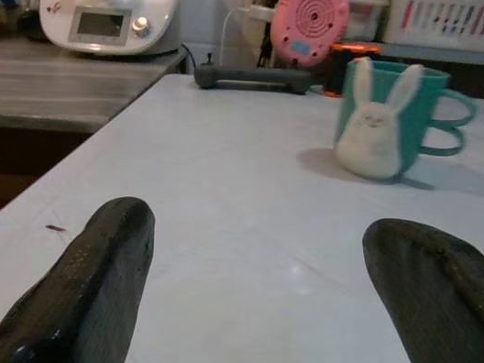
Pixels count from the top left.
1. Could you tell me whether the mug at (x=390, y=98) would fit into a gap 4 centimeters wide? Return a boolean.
False
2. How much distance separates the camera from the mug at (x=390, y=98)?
28.7 centimeters
